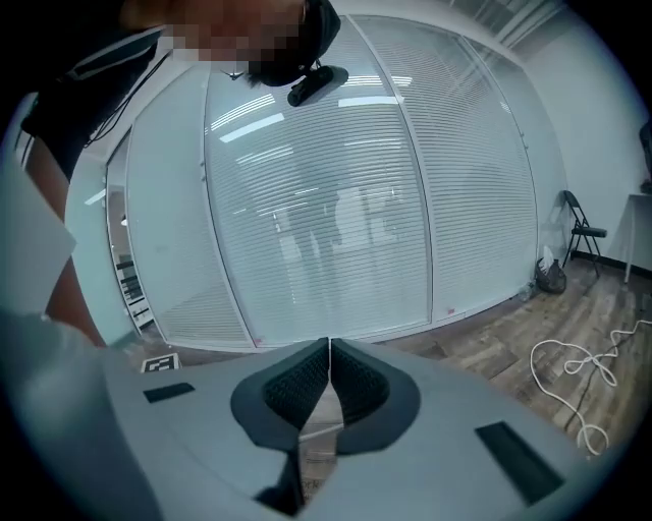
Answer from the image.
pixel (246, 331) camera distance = 0.812 m
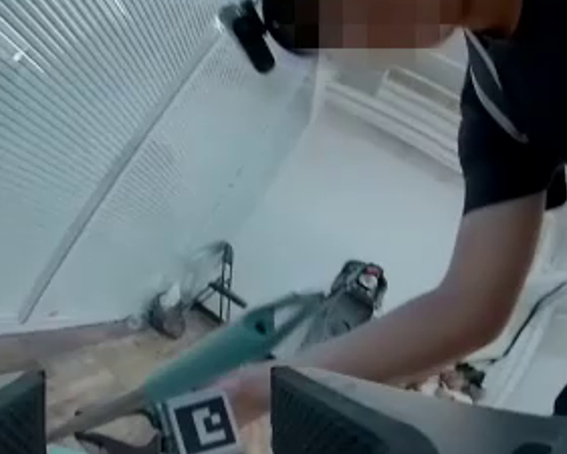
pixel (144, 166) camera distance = 0.988 m
